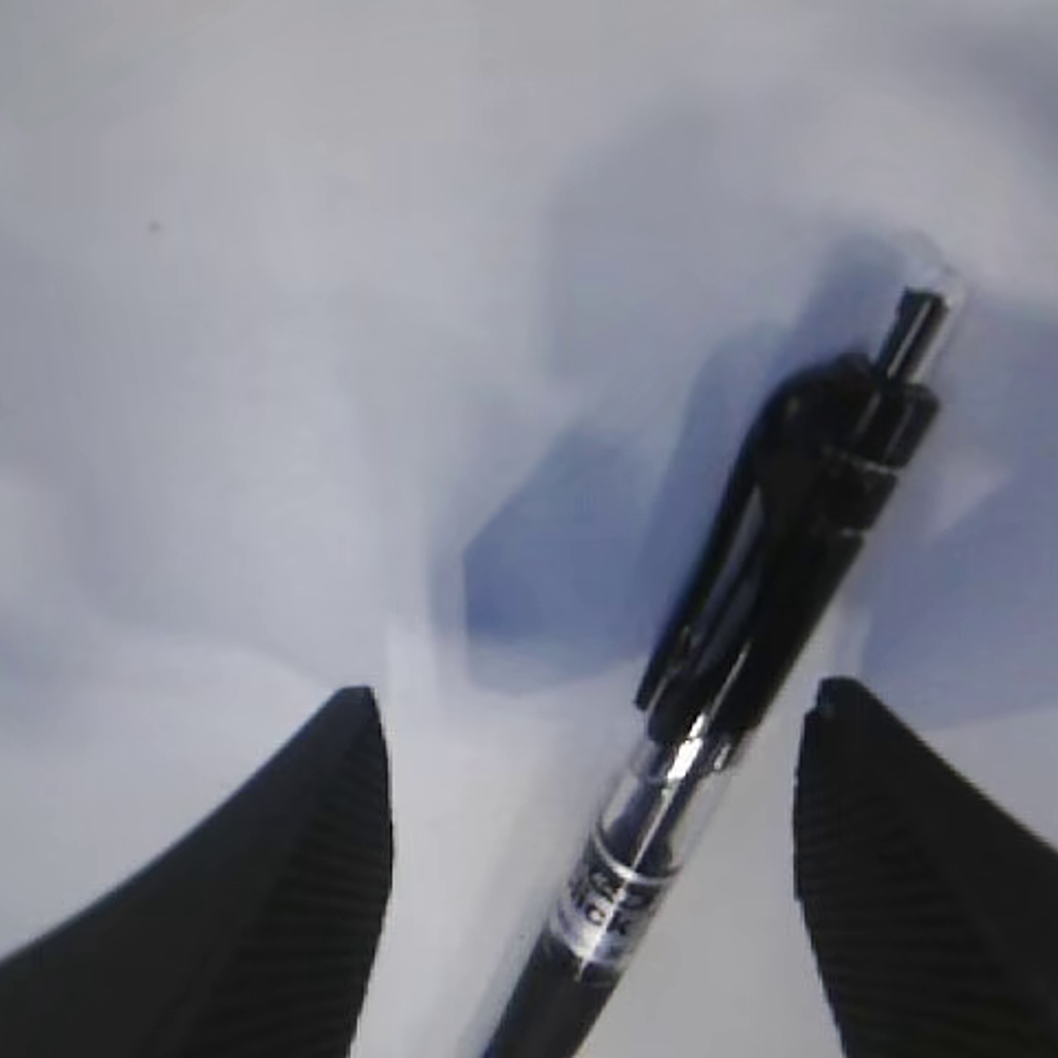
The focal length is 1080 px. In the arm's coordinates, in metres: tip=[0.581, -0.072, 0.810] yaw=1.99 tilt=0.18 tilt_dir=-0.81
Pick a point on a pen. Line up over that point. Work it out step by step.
Pen: at (834, 439)
Spot straight below the gripper: (599, 647)
Error right in the picture ≈ 0.024 m
Error up in the picture ≈ 0.032 m
Picture right, in the arm's axes = (cos(yaw), sin(yaw)) = (cos(1.99), sin(1.99)) = (-0.407, 0.913)
Picture up, in the arm's axes = (-sin(yaw), cos(yaw)) = (-0.913, -0.407)
Move = error right × picture right + error up × picture up = 0.024 × (-0.407, 0.913) + 0.032 × (-0.913, -0.407) = (-0.039, 0.009) m
New position = tip + move = (0.581, -0.072) + (-0.039, 0.009) = (0.542, -0.063) m
Length of the move = √((-0.039)² + 0.009²) = 0.040 m
Lined up before the move (within 0.02 m)? 0.040 ≥ 0.02, so no
